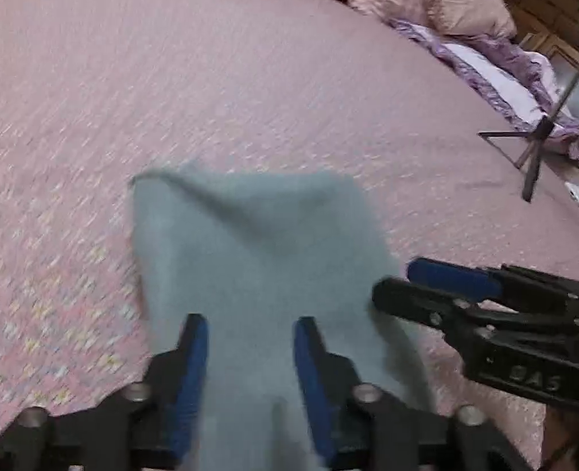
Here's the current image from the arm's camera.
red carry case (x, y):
Not in view
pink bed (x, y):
column 31, row 84
